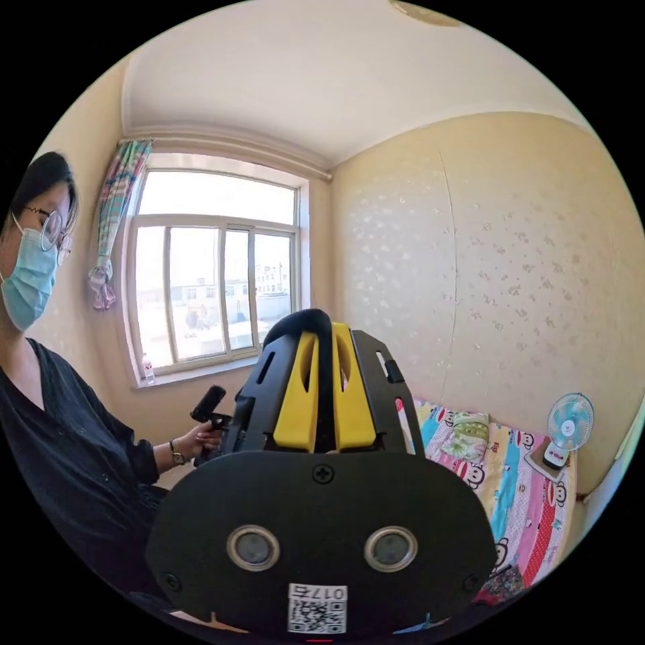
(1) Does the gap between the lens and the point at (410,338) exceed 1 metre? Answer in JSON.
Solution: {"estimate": true}
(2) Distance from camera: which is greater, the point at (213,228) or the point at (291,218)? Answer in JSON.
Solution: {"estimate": "point at (291,218)"}
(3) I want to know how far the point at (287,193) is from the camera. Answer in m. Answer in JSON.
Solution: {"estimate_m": 1.93}
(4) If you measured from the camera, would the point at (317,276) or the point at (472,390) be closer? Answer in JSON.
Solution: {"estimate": "point at (472,390)"}
